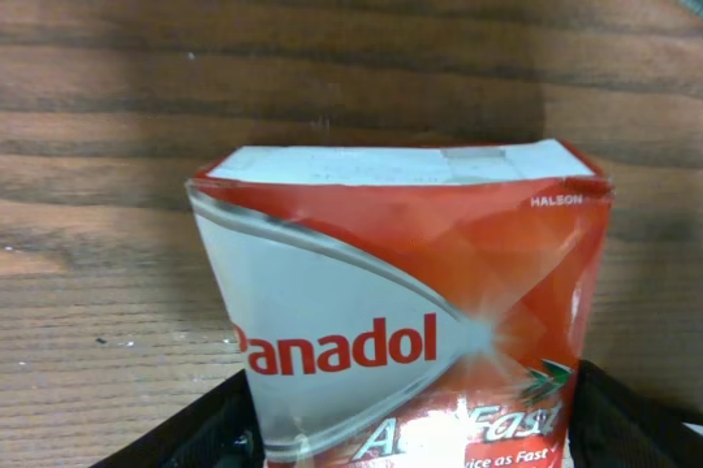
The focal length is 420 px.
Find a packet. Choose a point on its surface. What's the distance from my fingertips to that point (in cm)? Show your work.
Where the fingertips would meet: at (407, 384), depth ≈ 9.5 cm
Packet: at (405, 258), depth ≈ 6.5 cm
Ahead = object depth - fingertip depth = 6.5 - 9.5 = -3.0 cm
Right of the fingertips ≈ 0.0 cm
Down from the fingertips ≈ -3.0 cm
Total distance = √(ahead² + right² + down²) = √((-3.0)² + 0.0² + (-3.0)²) = 4.2 cm
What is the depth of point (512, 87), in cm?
9.6
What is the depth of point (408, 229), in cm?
6.3
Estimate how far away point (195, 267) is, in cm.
10.3
